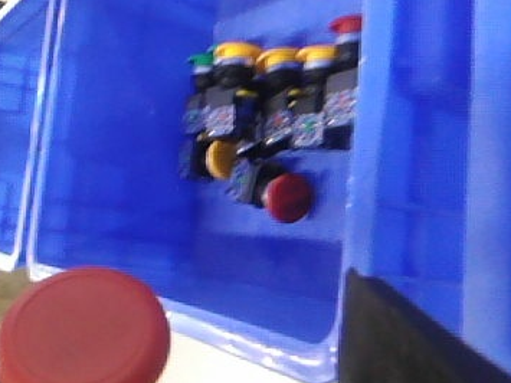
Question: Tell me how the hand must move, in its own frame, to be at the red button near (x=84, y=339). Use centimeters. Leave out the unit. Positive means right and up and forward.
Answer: -1.5, -1.2, 1.6

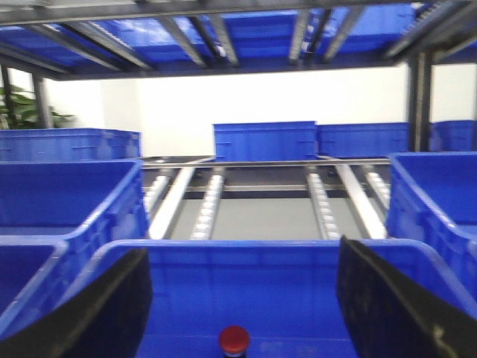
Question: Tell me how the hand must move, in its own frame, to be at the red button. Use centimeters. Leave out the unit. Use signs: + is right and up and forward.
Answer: -0.5, -27.3, 24.4

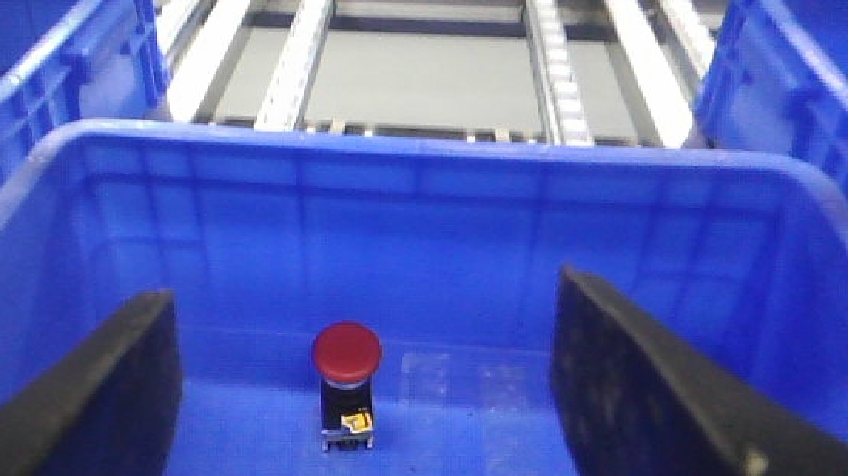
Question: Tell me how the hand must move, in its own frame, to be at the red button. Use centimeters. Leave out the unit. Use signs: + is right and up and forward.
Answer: -0.5, -18.4, 24.7

